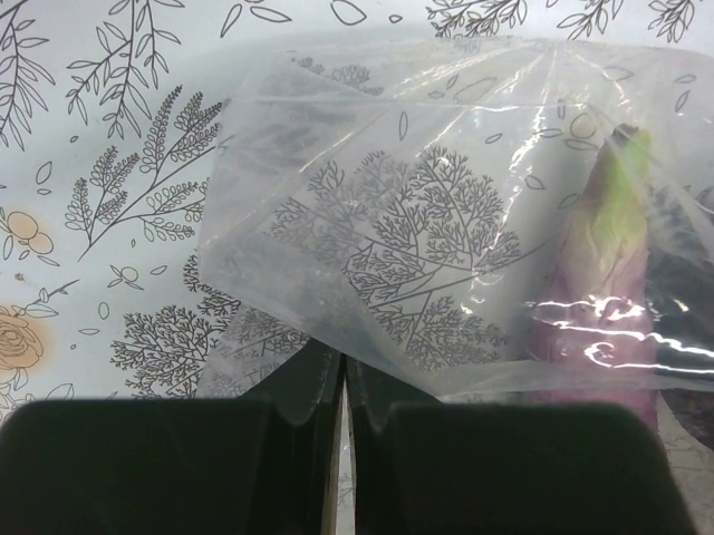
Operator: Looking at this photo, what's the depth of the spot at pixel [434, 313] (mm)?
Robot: Approx. 148 mm.
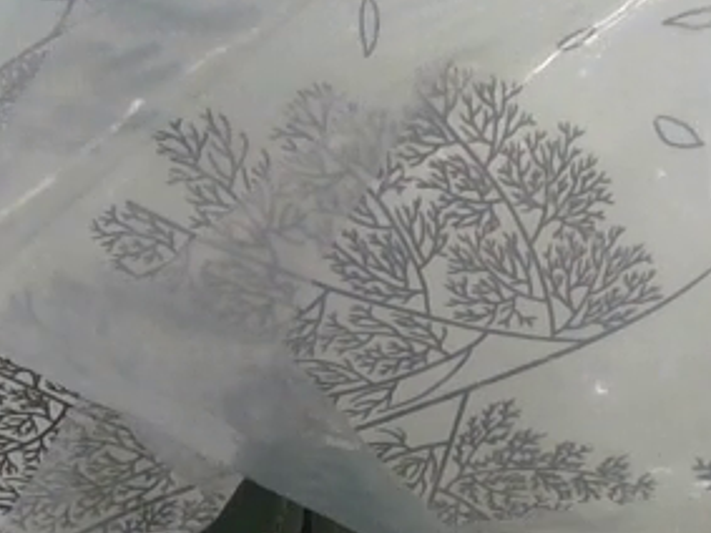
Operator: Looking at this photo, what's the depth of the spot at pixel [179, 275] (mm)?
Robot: Approx. 137 mm.
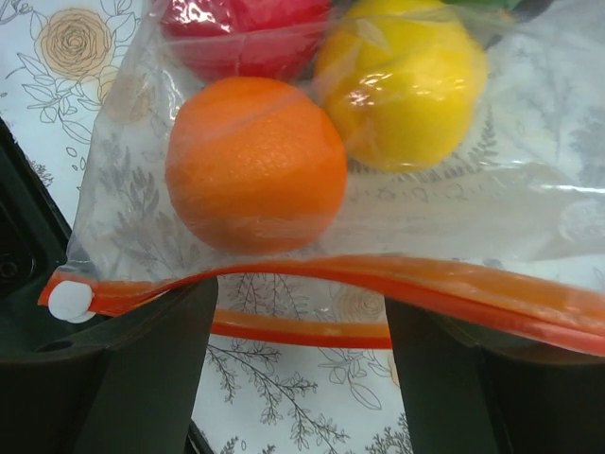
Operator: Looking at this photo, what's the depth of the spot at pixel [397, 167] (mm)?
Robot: Approx. 170 mm.
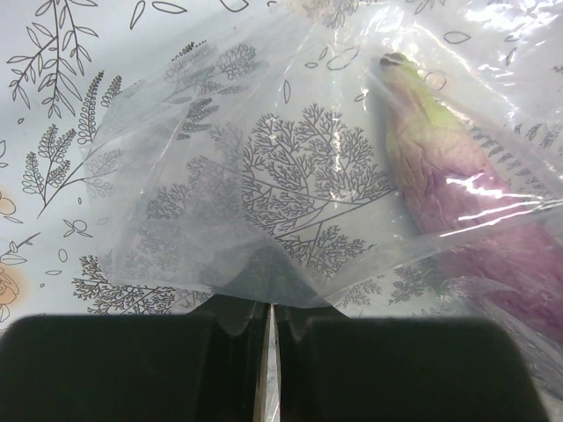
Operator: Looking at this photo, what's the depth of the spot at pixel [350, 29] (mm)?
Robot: Approx. 108 mm.
